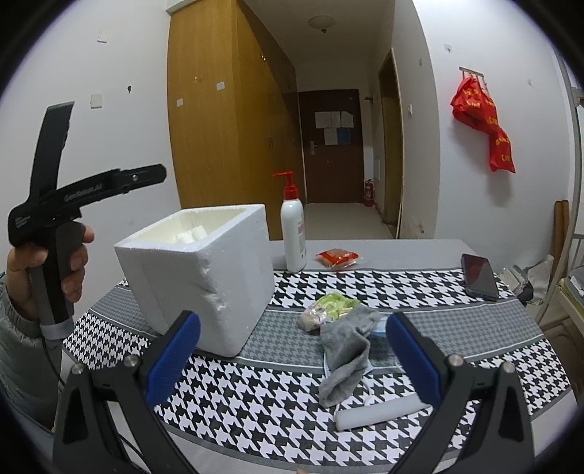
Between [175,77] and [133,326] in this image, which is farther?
[175,77]

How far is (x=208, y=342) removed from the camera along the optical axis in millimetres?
262

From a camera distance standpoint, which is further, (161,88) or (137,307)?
(161,88)

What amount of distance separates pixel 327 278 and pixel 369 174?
3663 mm

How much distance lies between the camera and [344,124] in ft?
10.827

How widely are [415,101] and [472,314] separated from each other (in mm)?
1643

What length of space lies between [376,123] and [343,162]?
102.0 cm

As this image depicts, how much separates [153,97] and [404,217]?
2374mm

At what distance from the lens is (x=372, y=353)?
255 millimetres

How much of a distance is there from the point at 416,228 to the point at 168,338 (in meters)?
1.846

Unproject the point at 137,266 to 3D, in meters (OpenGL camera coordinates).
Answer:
(-0.199, -0.023, -0.237)

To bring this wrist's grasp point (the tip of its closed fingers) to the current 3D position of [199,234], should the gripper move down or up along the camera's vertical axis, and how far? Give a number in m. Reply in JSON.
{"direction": "up", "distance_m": 0.062}

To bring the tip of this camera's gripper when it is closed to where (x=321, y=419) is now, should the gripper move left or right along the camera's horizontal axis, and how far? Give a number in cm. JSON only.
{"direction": "right", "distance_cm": 2.9}

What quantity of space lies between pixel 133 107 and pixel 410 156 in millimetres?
2144

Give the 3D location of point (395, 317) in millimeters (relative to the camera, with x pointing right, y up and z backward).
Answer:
(52, -35, -100)

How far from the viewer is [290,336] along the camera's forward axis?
30.2 centimetres

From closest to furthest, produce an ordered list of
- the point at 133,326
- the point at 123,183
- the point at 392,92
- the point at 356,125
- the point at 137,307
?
the point at 123,183, the point at 133,326, the point at 137,307, the point at 392,92, the point at 356,125

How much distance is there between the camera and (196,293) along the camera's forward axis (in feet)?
0.733

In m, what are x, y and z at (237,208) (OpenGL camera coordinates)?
(-0.087, 0.064, -0.344)

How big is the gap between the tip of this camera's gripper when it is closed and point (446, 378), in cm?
9.2

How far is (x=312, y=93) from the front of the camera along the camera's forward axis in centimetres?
316.2

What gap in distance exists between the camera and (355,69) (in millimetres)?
2786

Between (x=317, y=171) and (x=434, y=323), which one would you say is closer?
(x=434, y=323)

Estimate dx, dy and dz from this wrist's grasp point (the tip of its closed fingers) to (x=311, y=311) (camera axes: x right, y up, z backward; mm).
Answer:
(26, -52, -175)

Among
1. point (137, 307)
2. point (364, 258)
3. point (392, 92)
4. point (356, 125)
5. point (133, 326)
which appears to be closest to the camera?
point (133, 326)

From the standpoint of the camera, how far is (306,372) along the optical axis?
9.55 inches

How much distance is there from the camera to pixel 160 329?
29.2cm
